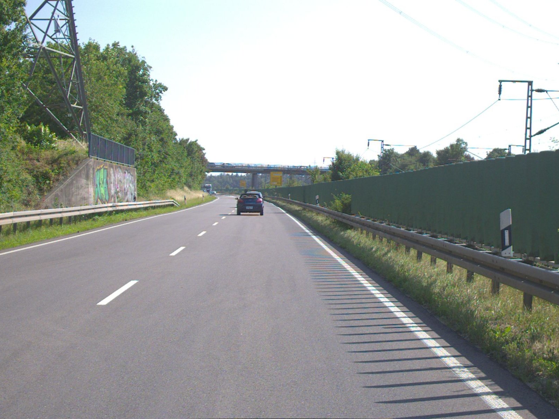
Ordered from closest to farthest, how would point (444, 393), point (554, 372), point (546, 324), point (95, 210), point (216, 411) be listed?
1. point (216, 411)
2. point (444, 393)
3. point (554, 372)
4. point (546, 324)
5. point (95, 210)

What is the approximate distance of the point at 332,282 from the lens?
64.7ft

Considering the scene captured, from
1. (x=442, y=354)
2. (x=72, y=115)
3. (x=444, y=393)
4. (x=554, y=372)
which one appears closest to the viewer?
(x=444, y=393)

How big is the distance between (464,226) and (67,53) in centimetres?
5227

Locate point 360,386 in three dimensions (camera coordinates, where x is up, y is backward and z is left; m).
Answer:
(-1.40, -9.49, -0.64)

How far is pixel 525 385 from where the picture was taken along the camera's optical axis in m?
9.69

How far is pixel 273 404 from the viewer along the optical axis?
8.64m

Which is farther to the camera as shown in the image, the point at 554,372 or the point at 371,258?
the point at 371,258

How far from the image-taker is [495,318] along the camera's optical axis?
1370 centimetres

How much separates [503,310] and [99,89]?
178ft

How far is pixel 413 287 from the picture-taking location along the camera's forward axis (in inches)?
739

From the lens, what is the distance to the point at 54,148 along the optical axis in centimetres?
5155

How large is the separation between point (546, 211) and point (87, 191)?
1513 inches

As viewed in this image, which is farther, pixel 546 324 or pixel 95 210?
pixel 95 210

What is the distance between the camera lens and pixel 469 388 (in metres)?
9.51

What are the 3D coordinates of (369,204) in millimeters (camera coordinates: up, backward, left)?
(152, -38821, -2916)

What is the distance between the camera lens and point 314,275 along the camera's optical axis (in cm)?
2151

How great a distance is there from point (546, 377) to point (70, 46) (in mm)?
68244

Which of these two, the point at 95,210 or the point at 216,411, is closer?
the point at 216,411

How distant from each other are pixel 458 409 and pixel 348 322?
5.48 metres

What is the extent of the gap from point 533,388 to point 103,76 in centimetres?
5798

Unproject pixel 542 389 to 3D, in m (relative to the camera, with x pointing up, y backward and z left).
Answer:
(-1.43, -9.61, -2.11)

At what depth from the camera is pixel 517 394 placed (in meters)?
9.26
